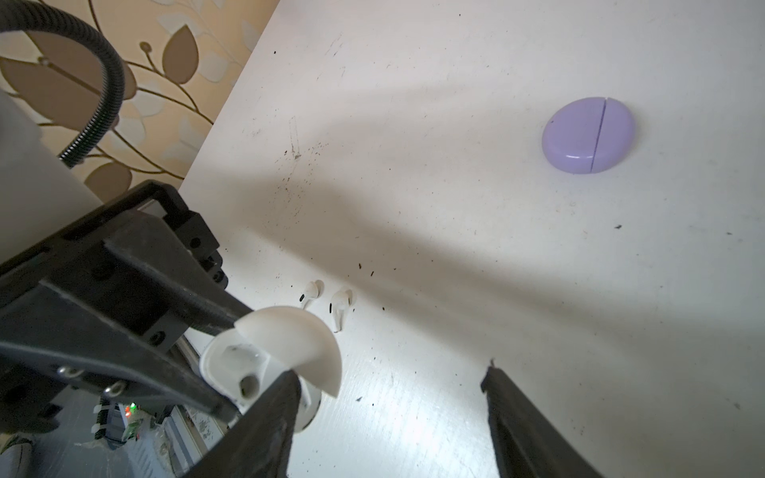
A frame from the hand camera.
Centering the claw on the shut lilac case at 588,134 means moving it 12.5cm to the right and 6.3cm up.
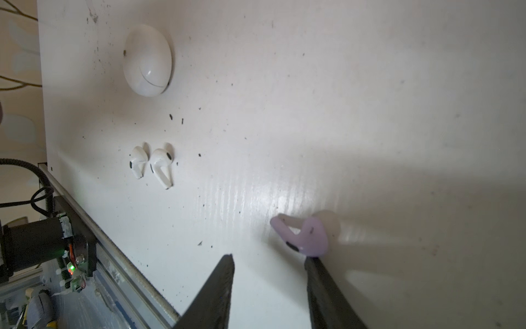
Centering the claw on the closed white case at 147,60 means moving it 8.6cm to the left and 8.7cm up.
